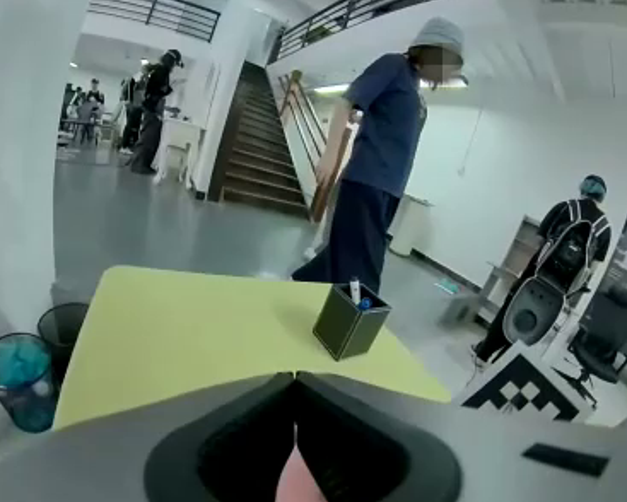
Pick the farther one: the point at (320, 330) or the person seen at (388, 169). person seen at (388, 169)
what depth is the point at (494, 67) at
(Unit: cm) 230.4
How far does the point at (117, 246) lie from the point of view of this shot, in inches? 48.4
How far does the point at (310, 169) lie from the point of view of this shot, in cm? 358.8
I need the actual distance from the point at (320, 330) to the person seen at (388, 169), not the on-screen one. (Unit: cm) 70.0
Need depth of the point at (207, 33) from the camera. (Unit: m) 4.291
